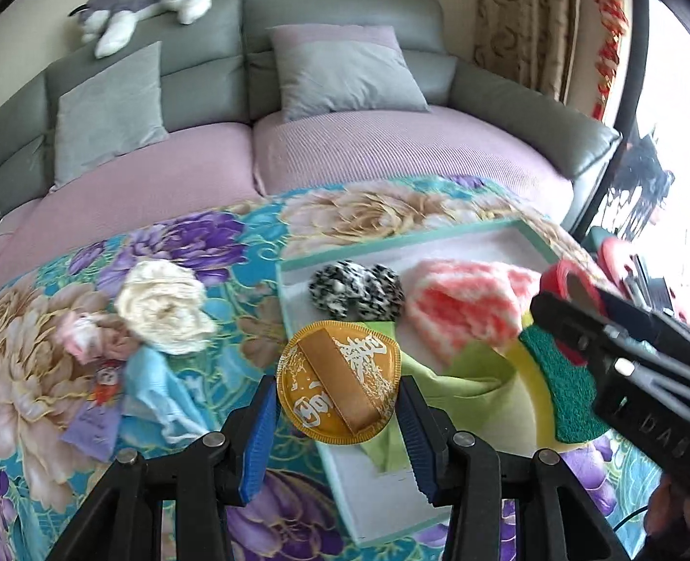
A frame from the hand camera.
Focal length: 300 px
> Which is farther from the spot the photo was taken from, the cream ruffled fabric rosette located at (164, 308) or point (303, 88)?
point (303, 88)
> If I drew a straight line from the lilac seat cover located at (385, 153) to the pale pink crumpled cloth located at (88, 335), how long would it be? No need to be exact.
53 centimetres
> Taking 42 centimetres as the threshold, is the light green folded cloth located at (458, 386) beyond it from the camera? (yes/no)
no
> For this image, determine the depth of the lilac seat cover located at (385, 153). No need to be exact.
52 centimetres
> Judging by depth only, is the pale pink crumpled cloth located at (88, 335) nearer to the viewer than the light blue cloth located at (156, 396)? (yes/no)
no
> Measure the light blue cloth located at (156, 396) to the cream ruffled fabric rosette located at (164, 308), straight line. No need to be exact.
9 centimetres
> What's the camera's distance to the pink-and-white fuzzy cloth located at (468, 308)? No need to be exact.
22 centimetres
